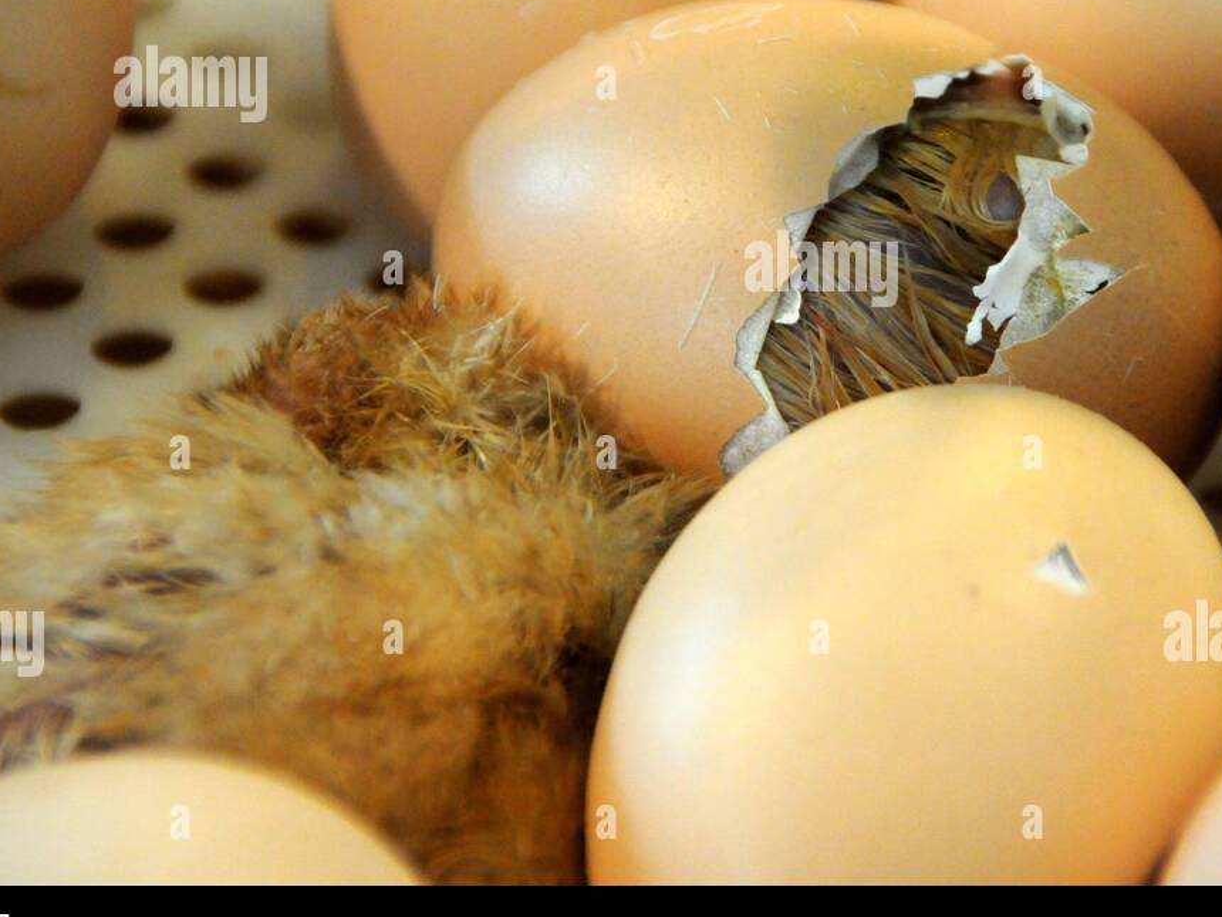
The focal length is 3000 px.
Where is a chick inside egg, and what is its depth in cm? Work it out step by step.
Location: (932, 250)
Edge pixels: (726, 465), (1073, 103)
Span in pixels = sqrt((1073 - 726)^2 + (465 - 103)^2) = 501 px
True span ≈ 3.5 cm
Depth = focal length * true span / span in pixels = 3000 * 3.5 / 501 = 21.0 cm
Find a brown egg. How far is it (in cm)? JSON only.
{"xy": [890, 260], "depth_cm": 21.1}
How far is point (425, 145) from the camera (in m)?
0.239
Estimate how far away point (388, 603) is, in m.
0.189
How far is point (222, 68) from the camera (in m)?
0.271
